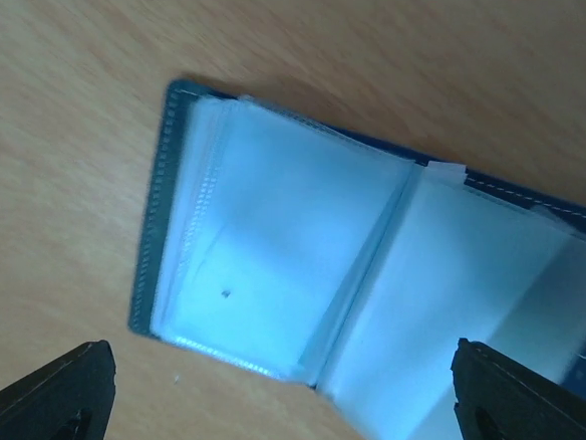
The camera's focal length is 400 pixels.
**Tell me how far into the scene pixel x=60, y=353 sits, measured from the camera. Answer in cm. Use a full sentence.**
Pixel x=60, y=353 has a depth from the camera of 17.4 cm.

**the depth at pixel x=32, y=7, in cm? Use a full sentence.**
The camera is separated from pixel x=32, y=7 by 12.6 cm.

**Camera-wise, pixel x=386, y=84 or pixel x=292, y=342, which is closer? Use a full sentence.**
Between pixel x=386, y=84 and pixel x=292, y=342, the one closer to the camera is pixel x=386, y=84.

